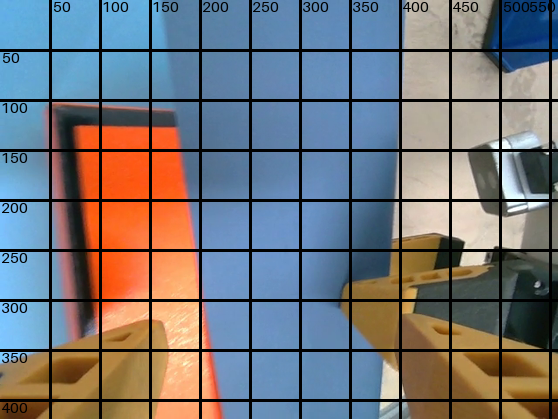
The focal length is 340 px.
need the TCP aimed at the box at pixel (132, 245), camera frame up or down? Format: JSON {"result": "up"}
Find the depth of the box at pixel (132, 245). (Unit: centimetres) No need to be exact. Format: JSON {"result_cm": 11}
